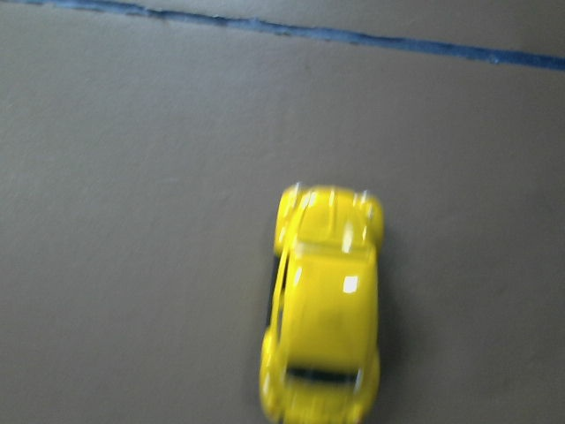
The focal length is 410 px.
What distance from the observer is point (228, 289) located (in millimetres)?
189

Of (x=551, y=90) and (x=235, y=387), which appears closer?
(x=235, y=387)

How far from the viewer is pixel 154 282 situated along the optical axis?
0.189 meters

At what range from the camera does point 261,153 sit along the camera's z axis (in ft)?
0.705

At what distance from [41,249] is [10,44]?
13.1cm

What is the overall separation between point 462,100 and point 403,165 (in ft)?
0.186

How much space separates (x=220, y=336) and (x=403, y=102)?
158 mm

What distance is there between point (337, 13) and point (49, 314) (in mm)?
229

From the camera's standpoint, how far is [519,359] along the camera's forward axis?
18.1 centimetres

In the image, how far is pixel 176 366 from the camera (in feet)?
0.579

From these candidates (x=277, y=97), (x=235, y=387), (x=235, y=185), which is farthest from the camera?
(x=277, y=97)

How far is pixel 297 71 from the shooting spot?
0.773ft

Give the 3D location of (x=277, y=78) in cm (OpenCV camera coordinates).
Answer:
(-0.3, -7.7, 23.3)

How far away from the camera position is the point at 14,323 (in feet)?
0.593

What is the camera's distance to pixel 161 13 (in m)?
0.248

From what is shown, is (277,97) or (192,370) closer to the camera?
(192,370)

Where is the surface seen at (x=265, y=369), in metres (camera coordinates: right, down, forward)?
(-0.006, 0.056, 0.149)

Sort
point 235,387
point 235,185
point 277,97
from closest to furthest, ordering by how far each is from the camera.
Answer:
point 235,387 → point 235,185 → point 277,97

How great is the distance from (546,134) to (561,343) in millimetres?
111

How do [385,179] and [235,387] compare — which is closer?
[235,387]

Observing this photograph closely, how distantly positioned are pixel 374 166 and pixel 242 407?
0.131 meters

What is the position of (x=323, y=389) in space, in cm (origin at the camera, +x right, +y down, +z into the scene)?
(1.4, 6.1, 14.2)

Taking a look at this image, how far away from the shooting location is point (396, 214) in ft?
0.674
